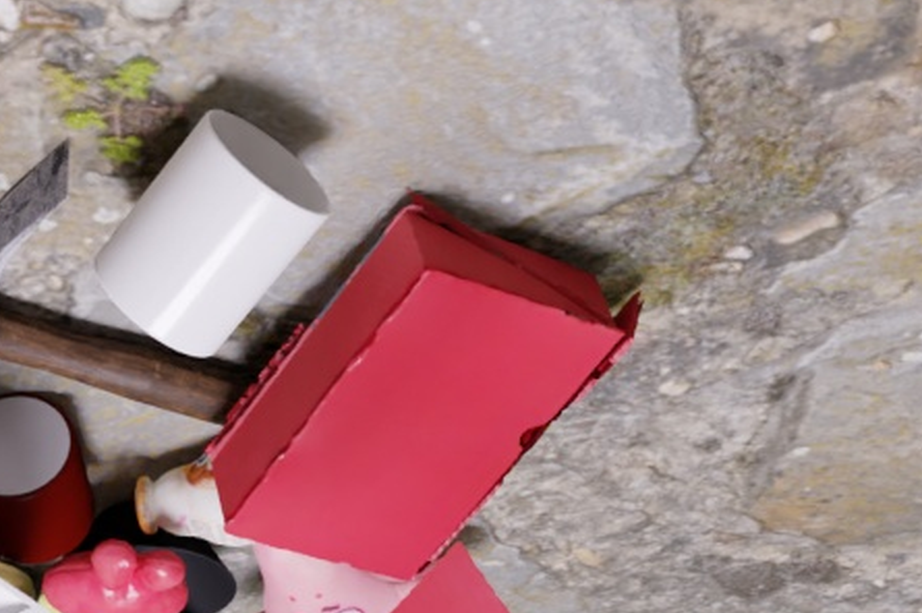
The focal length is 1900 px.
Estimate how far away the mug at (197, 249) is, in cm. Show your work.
Endpoints: (282, 144), (139, 330)
Physical span ≈ 11.2 cm
Apparent span = sqrt((282 - 139)^2 + (330 - 144)^2) = 235 px
Distance from the camera = focal length * physical span / apparent span = 1900 * 11.2 / 235 = 90.6 cm
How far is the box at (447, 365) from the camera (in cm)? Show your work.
Endpoints: (531, 249), (280, 548)
Physical span ≈ 22.9 cm
Apparent span = sqrt((531 - 280)^2 + (548 - 249)^2) = 390 px
Distance from the camera = focal length * physical span / apparent span = 1900 * 22.9 / 390 = 111.6 cm
